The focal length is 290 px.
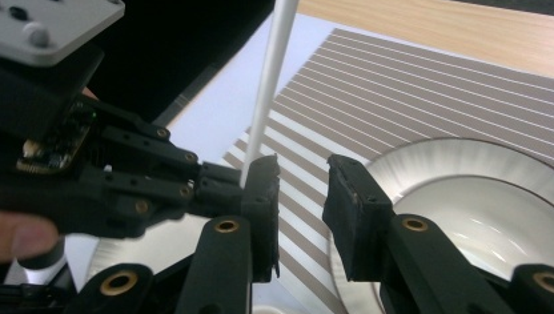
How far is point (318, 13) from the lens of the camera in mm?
467

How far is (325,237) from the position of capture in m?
0.278

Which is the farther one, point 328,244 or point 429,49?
point 429,49

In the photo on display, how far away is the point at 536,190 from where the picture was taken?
8.48 inches

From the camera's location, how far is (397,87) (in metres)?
0.327

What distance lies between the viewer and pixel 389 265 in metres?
0.073

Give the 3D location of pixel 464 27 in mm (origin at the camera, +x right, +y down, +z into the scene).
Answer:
(230, -160, 354)

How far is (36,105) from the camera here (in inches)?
3.79

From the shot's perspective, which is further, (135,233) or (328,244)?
(328,244)

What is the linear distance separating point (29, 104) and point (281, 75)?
0.342m

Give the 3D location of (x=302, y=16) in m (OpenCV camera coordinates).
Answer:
(0.041, -0.221, 0.455)

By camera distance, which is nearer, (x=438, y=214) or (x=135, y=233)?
(x=135, y=233)

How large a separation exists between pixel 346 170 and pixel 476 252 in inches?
7.04

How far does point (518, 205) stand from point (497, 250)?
0.145ft

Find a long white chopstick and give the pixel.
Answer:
(271,72)

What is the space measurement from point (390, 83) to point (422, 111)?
0.175ft

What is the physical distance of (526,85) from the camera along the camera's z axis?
10.75 inches

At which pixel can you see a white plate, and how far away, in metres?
(462,158), 0.245 metres

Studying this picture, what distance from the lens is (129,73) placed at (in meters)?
1.231
